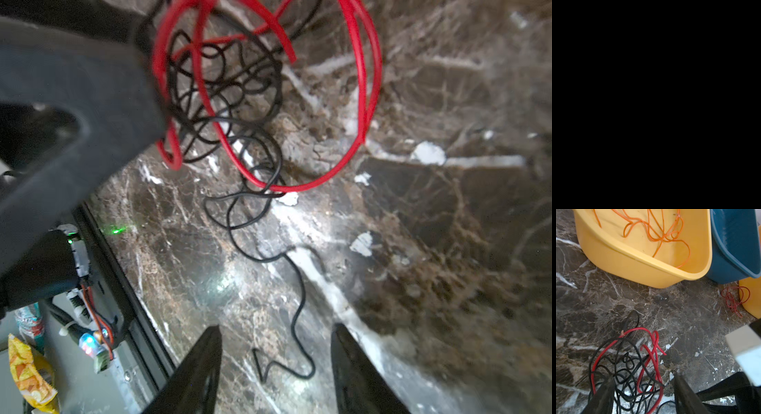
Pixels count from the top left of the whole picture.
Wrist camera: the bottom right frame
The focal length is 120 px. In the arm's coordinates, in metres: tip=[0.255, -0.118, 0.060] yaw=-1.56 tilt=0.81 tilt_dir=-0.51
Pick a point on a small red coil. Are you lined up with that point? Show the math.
Small red coil: pixel (733, 299)
Going straight down, the gripper lands at: (621, 370)
Gap right in the image ≈ 0.272 m
Gap up in the image ≈ 0.126 m
Image right, in the arm's axes = (cos(yaw), sin(yaw)) = (cos(-1.56), sin(-1.56)) = (0.011, -1.000)
Image up, in the arm's axes = (-sin(yaw), cos(yaw)) = (1.000, 0.011)
Move = gap right × image right + gap up × image up = 0.272 × (0.011, -1.000) + 0.126 × (1.000, 0.011) = (0.129, -0.271) m
Target = tip + move = (0.255, -0.118) + (0.129, -0.271) = (0.384, -0.389) m
Distance to move = √(0.129² + (-0.271)²) = 0.300 m
Lined up (within 0.02 m)? 0.300 ≥ 0.02, so no
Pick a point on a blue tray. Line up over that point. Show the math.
Blue tray: pixel (722, 268)
Going straight down, the gripper lands at: (621, 370)
Gap right in the image ≈ 0.161 m
Gap up in the image ≈ 0.148 m
Image right, in the arm's axes = (cos(yaw), sin(yaw)) = (cos(-1.56), sin(-1.56)) = (0.011, -1.000)
Image up, in the arm's axes = (-sin(yaw), cos(yaw)) = (1.000, 0.011)
Move = gap right × image right + gap up × image up = 0.161 × (0.011, -1.000) + 0.148 × (1.000, 0.011) = (0.150, -0.159) m
Target = tip + move = (0.255, -0.118) + (0.150, -0.159) = (0.405, -0.277) m
Distance to move = √(0.150² + (-0.159)²) = 0.219 m
Lined up before the move (within 0.02 m)? 0.219 ≥ 0.02, so no
